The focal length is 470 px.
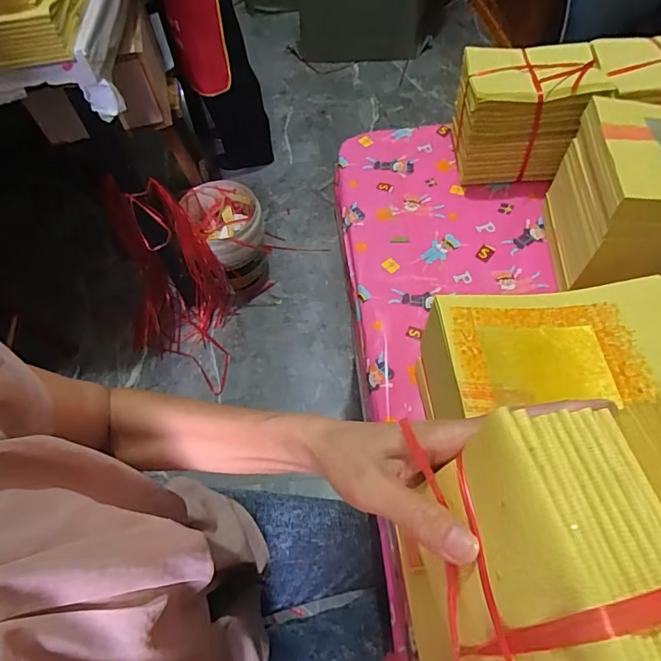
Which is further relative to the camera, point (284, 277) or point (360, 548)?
point (284, 277)

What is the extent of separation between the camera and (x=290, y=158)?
179.9 centimetres

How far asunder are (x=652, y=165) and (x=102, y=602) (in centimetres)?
58.0

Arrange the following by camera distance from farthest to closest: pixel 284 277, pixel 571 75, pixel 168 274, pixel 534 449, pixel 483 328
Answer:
pixel 284 277, pixel 168 274, pixel 571 75, pixel 483 328, pixel 534 449

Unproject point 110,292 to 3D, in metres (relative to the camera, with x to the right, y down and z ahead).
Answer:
(-0.768, -0.135, 1.606)

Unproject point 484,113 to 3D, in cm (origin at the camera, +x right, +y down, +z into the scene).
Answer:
(19.2, -27.2, 58.2)

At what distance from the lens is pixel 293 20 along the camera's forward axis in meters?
2.269

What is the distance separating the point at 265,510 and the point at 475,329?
391 millimetres

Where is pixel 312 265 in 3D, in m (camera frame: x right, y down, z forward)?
(-0.062, -0.218, 1.546)

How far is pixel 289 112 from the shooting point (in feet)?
6.166

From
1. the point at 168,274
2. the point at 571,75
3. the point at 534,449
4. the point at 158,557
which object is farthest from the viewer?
the point at 168,274

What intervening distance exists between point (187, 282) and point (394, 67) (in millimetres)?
1302

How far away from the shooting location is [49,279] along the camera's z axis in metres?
1.670

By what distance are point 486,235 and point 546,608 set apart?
521 mm

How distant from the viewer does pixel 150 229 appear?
45.21 inches

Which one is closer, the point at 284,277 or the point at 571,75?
the point at 571,75

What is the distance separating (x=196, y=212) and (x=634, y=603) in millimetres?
1420

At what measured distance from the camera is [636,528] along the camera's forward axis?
196 mm

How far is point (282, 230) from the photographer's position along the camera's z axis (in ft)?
5.324

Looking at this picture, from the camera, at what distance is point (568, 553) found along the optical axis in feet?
0.582

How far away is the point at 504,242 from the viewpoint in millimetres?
624

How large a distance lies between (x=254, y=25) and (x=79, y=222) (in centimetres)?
125.6
